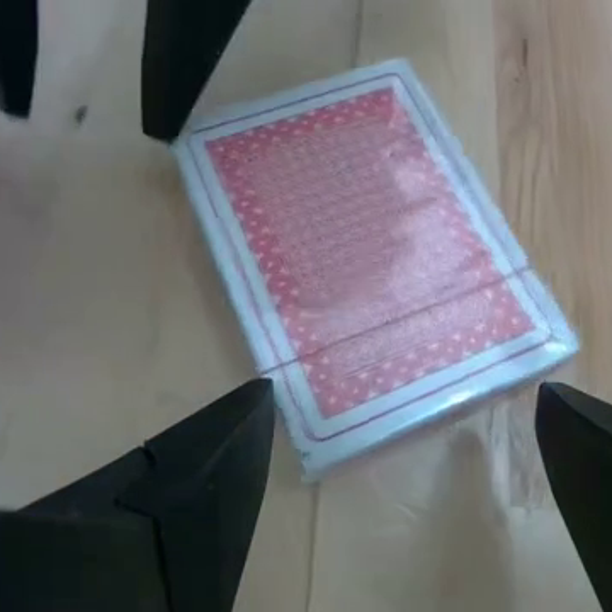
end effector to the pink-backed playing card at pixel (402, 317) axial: 0.020 m
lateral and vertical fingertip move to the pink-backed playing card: left: 0.000 m / up: 0.010 m
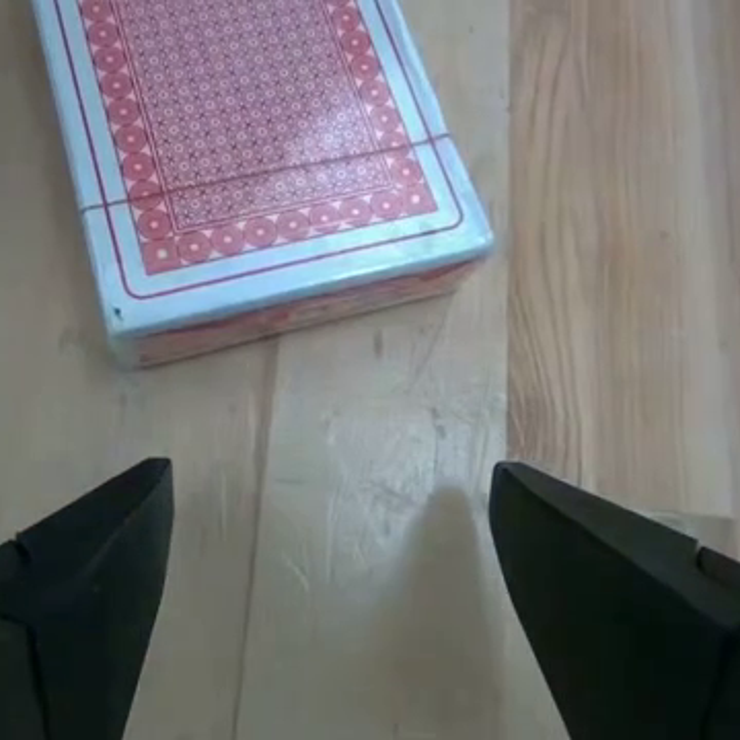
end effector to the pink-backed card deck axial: 0.019 m
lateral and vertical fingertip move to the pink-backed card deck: left: 0.009 m / up: 0.041 m
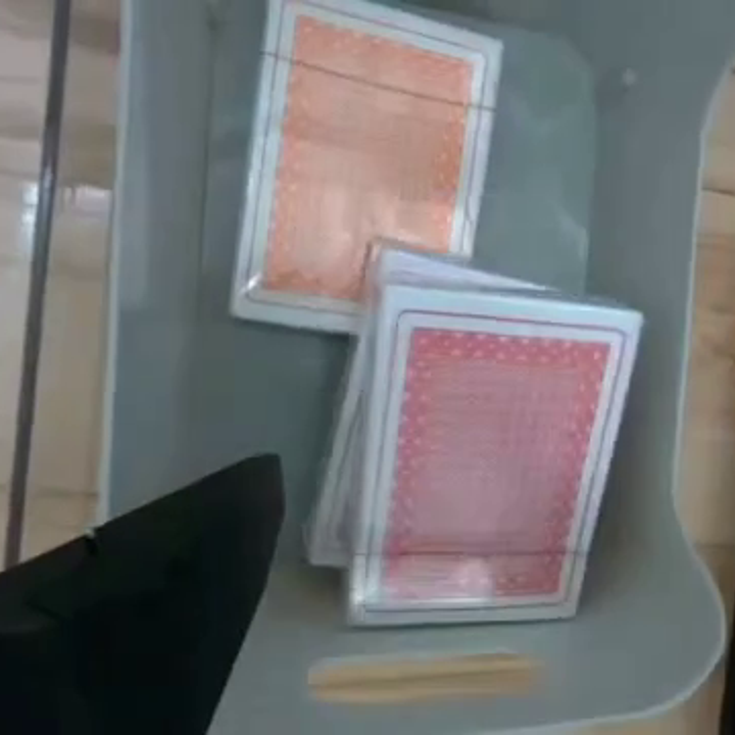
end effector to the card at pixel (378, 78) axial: 0.105 m
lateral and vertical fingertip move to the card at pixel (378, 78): left: 0.035 m / up: 0.067 m
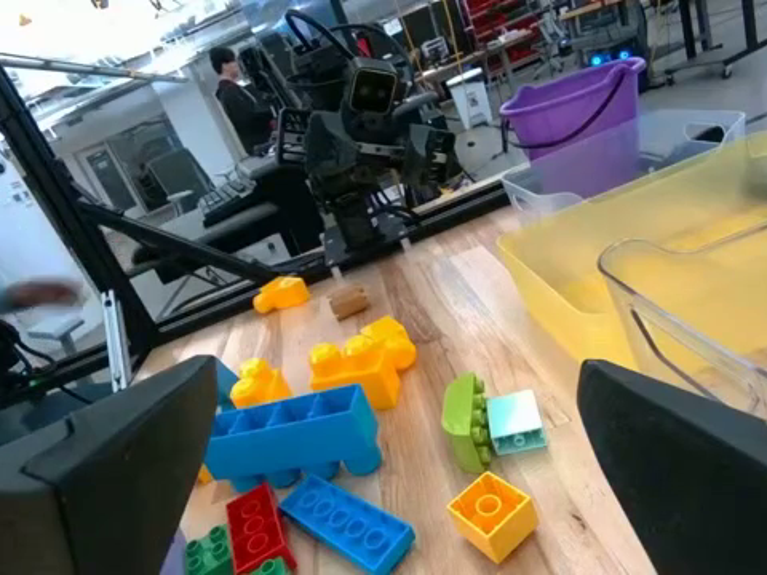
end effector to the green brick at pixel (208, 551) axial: 0.146 m
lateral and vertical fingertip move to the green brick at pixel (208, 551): left: 0.100 m / down: 0.209 m
